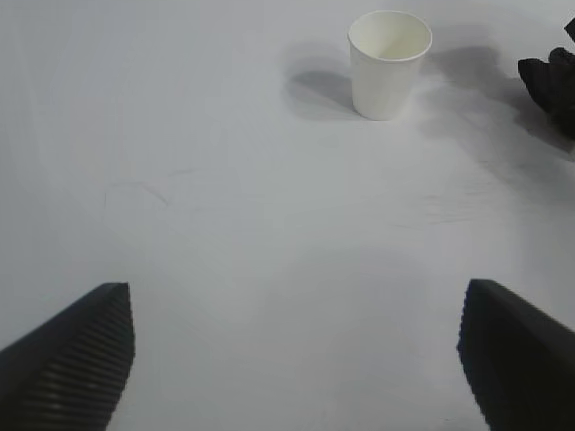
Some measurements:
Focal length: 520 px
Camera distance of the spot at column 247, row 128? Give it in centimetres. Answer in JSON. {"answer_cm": 50.1}
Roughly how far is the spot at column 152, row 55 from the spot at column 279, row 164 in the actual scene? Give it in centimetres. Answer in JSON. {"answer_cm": 21.1}
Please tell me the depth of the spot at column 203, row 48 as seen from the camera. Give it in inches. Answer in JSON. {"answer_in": 22.4}
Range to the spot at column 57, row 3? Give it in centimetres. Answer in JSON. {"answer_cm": 62.5}
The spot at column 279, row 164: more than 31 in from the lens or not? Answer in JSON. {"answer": false}
